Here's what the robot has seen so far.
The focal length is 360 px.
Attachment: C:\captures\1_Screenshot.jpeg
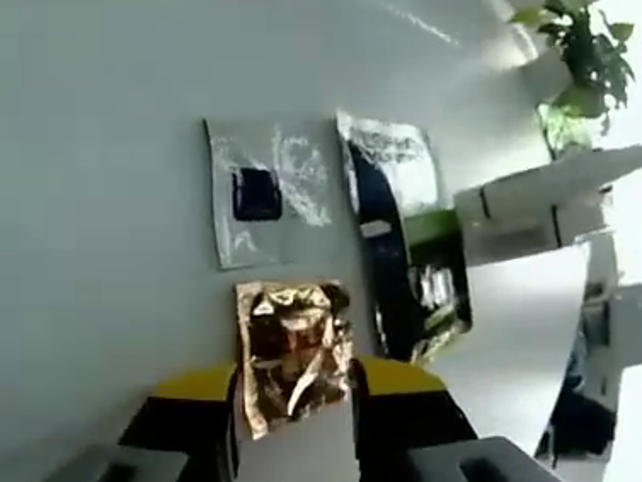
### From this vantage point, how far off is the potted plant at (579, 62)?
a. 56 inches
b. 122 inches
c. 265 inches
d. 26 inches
d. 26 inches

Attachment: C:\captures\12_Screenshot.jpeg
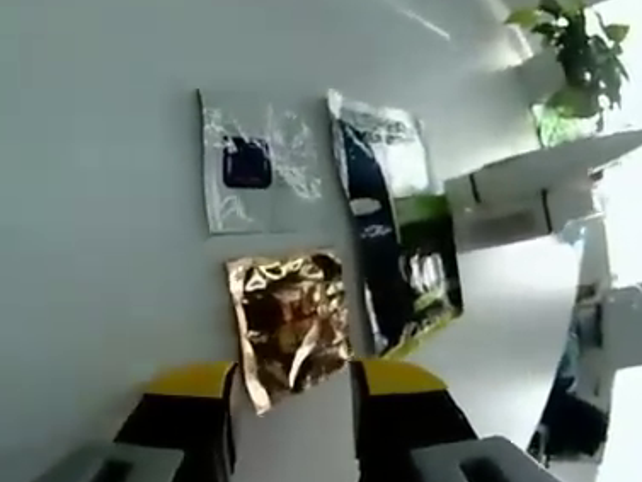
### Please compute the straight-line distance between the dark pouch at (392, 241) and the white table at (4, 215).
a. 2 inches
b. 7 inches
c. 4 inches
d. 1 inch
b. 7 inches

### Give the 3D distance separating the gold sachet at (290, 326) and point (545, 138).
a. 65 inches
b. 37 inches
b. 37 inches

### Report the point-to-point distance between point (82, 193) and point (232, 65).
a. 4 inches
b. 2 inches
a. 4 inches

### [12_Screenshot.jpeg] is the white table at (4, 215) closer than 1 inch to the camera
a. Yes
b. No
b. No

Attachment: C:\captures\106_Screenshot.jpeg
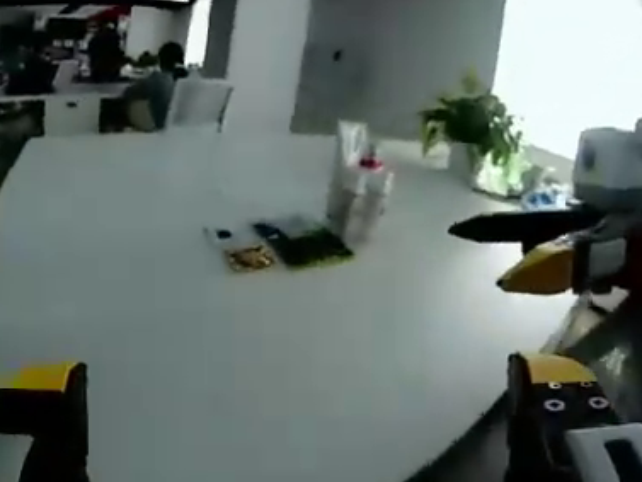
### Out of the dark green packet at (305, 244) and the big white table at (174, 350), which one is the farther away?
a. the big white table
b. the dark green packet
b. the dark green packet

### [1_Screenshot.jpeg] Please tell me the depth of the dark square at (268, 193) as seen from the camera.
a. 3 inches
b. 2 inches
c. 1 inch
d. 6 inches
d. 6 inches

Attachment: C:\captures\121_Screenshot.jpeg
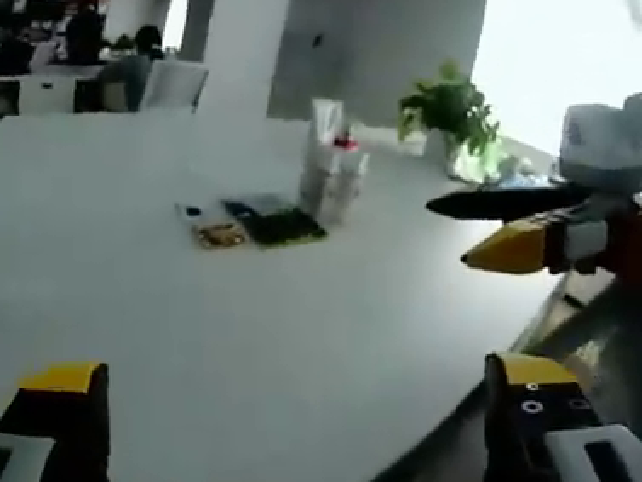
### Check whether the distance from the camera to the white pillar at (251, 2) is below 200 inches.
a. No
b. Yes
b. Yes

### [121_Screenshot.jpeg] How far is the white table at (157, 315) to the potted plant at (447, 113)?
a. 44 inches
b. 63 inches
a. 44 inches

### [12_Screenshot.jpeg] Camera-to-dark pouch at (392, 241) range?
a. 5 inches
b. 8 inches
b. 8 inches

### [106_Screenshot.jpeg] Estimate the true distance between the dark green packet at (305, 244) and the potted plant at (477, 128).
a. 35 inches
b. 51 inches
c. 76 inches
a. 35 inches

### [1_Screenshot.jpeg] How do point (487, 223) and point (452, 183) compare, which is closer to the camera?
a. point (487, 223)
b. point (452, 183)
a. point (487, 223)

